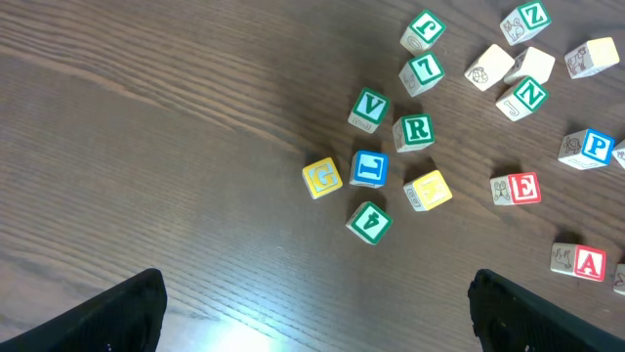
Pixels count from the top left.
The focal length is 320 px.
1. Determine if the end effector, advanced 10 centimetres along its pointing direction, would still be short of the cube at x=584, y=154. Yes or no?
yes
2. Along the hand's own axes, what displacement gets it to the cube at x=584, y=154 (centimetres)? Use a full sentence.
The hand-frame displacement from the fingertips to the cube at x=584, y=154 is 27.4 centimetres to the right, 4.8 centimetres down and 22.5 centimetres forward.
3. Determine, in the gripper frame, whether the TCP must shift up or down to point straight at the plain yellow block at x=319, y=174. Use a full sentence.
In the gripper's frame, the vertical direction toward the plain yellow block at x=319, y=174 is down.
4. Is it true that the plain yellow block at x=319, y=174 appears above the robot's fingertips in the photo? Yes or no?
Yes.
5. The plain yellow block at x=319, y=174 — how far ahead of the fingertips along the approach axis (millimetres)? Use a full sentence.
In the pointing direction, the distance still to close between the jaws and the plain yellow block at x=319, y=174 is 202 millimetres.
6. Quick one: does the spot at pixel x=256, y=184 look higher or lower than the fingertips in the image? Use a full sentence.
In the image, the spot at pixel x=256, y=184 appears higher than the fingertips.
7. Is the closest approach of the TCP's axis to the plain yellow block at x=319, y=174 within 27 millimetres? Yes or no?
no
